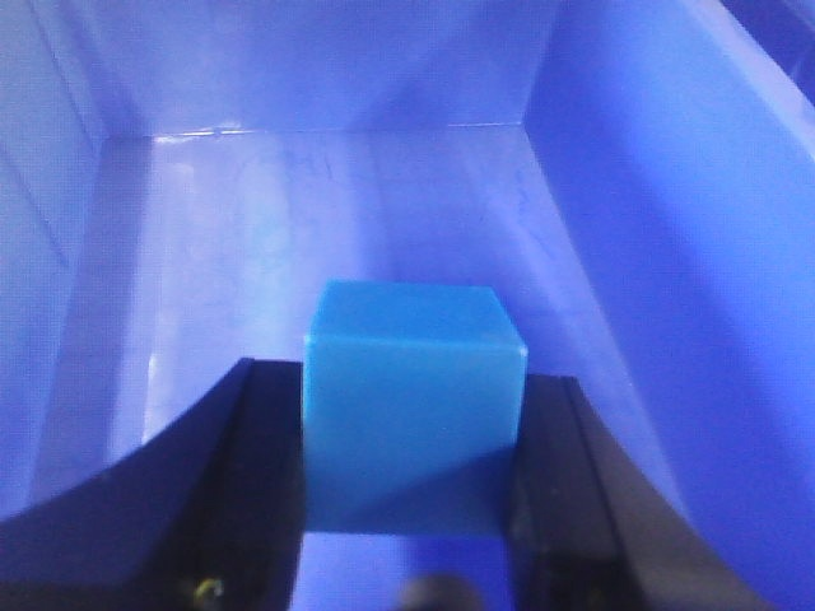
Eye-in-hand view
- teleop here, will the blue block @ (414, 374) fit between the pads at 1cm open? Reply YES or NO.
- NO
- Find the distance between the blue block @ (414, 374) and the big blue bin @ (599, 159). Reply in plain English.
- About 31.0cm, straight-line.
